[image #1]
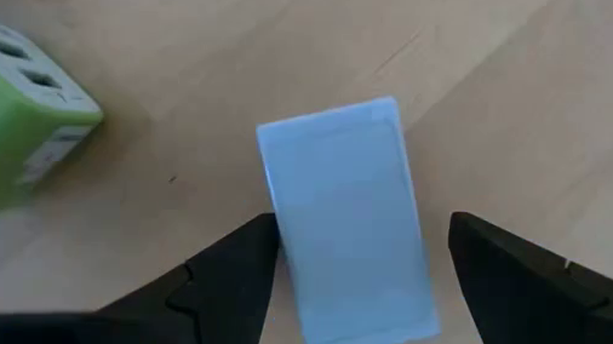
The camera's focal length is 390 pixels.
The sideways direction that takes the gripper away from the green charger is right.
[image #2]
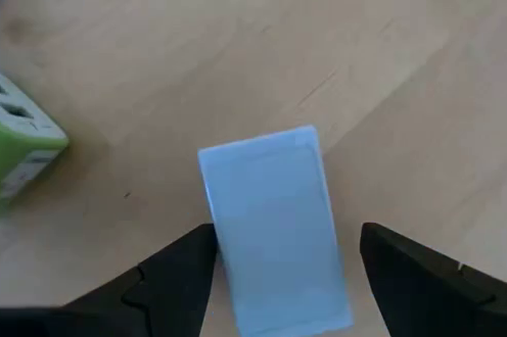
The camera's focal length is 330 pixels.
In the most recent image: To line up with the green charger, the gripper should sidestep left.
